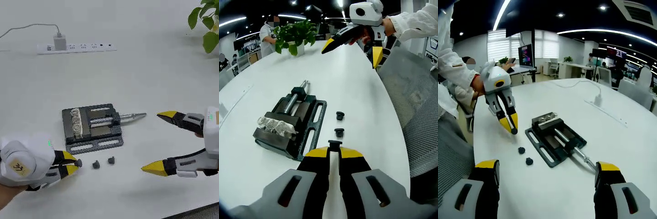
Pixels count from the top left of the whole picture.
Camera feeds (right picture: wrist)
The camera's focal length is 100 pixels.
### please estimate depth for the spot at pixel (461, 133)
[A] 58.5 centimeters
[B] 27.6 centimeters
B

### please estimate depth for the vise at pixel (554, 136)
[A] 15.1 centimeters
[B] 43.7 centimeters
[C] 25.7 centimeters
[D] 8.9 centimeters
C

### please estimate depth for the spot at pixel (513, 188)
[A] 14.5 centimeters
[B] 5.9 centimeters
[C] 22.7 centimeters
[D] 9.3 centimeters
A

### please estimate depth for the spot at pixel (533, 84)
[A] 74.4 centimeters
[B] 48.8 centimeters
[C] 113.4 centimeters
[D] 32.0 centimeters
A

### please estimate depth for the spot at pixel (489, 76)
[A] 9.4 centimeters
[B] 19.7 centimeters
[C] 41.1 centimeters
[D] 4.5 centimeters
B

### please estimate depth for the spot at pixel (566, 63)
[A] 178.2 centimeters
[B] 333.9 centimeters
B

